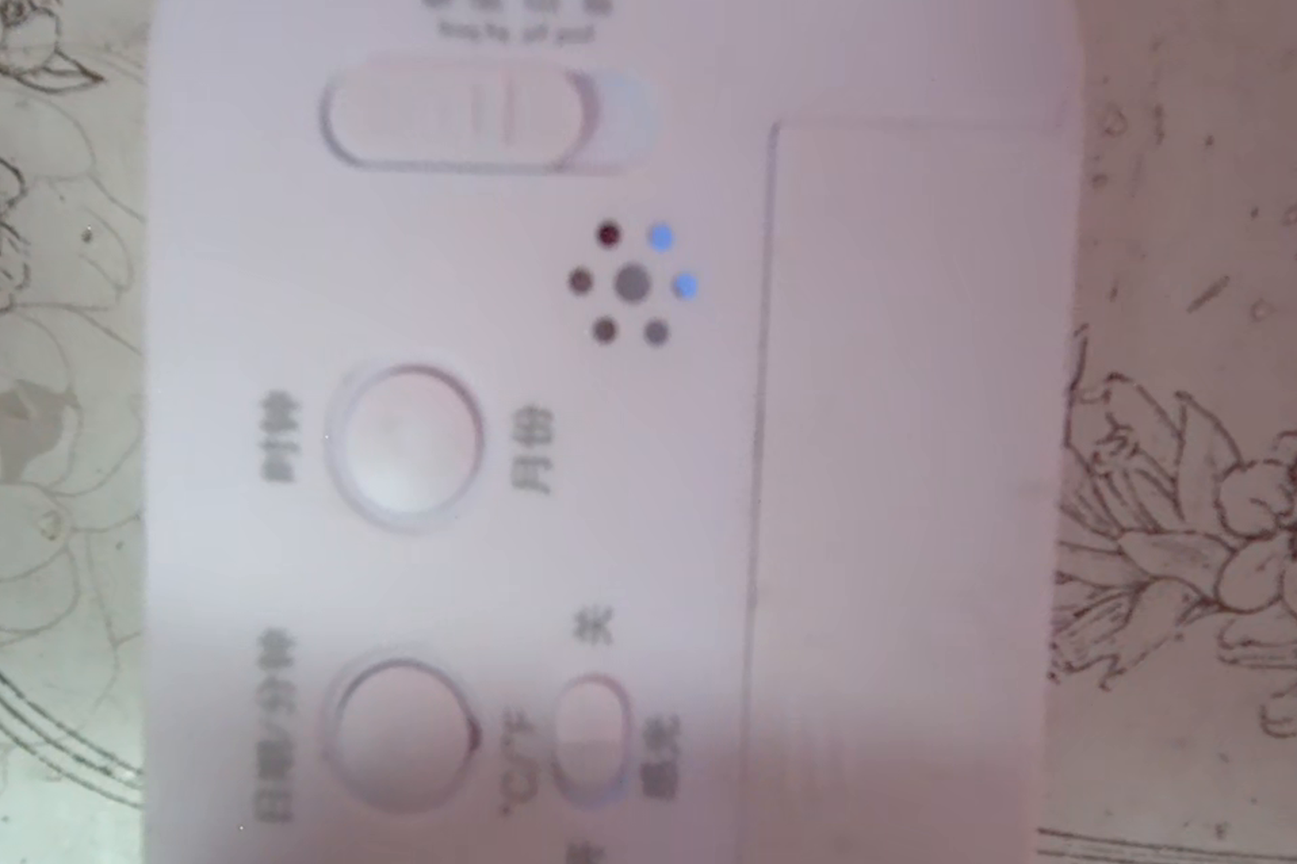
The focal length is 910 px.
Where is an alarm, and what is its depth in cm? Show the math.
Pixel: (482, 568)
Opposite edges: (145, 579), (1052, 587)
Span in the image = √((1052 − 145)² + (587 − 579)²) = 907 px
Real span ≈ 7.4 cm
Distance from the camera = focal length × real span ÷ span in the image = 910 × 7.4 ÷ 907 = 7.4 cm
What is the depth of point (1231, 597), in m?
0.119
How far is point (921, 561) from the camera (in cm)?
7.3
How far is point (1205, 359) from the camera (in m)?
0.117
